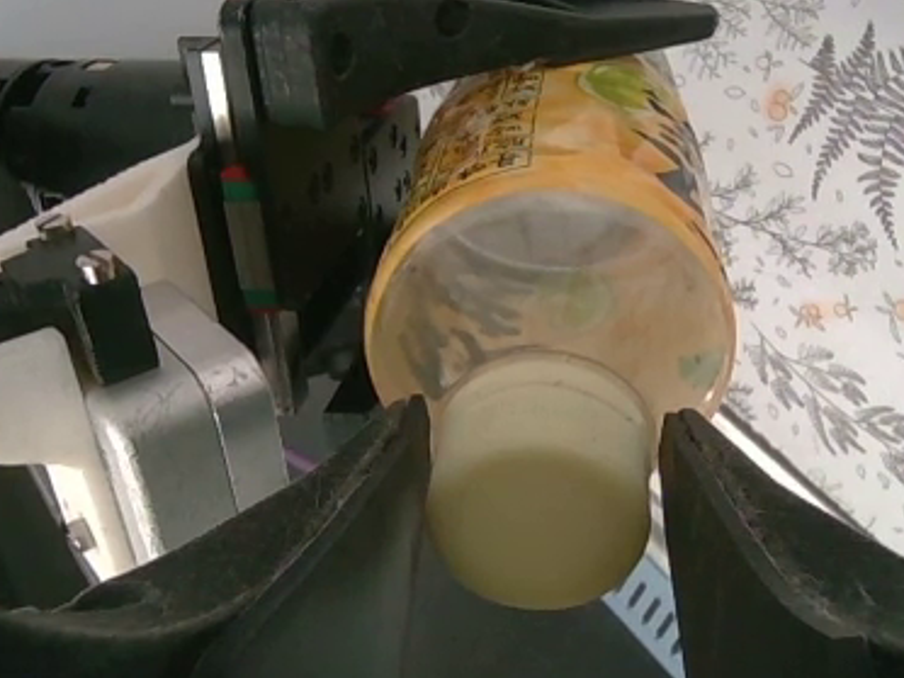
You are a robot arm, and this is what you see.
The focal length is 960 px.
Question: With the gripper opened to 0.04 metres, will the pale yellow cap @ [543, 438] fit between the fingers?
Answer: Yep.

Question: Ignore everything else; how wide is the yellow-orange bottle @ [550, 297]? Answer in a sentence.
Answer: The estimated width of the yellow-orange bottle @ [550, 297] is 0.062 metres.

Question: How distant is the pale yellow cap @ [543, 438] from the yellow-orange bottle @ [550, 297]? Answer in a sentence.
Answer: A string stretched from the yellow-orange bottle @ [550, 297] to the pale yellow cap @ [543, 438] would measure 0.034 metres.

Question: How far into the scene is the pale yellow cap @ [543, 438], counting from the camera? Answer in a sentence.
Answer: The pale yellow cap @ [543, 438] sits 0.128 metres from the camera.

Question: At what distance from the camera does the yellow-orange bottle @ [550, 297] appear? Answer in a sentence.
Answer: The depth of the yellow-orange bottle @ [550, 297] is 0.156 metres.

